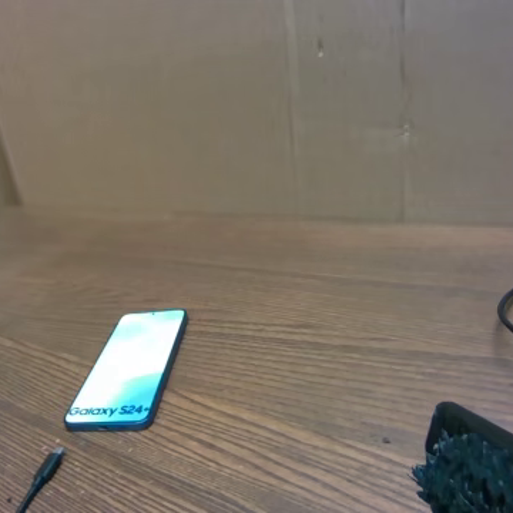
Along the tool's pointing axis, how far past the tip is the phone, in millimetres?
228 mm.
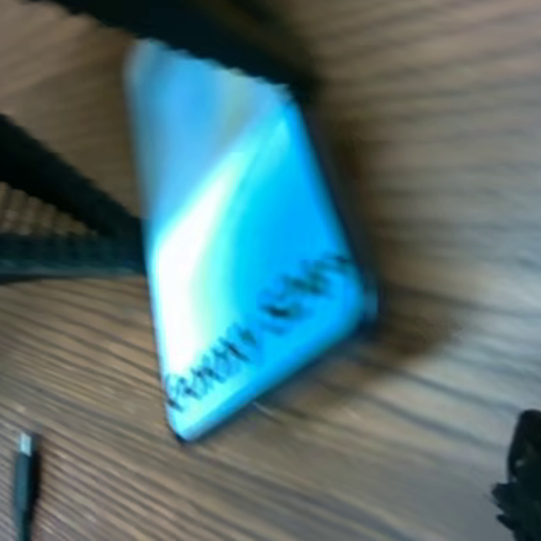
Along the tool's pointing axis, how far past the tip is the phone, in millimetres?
33 mm.
